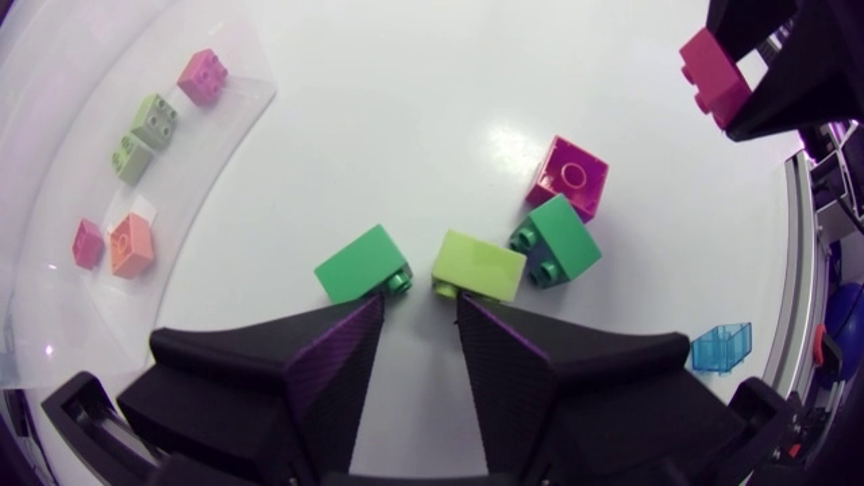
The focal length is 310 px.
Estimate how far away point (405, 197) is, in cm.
15.1
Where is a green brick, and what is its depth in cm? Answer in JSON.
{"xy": [367, 269], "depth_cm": 10.8}
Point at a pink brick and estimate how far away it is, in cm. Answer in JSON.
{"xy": [571, 174], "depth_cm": 13.2}
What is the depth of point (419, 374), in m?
0.125
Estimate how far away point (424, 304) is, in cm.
13.5
